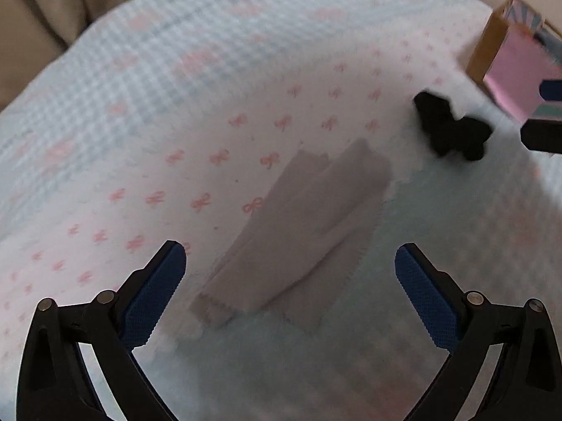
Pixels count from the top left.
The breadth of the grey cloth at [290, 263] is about 0.067 m.
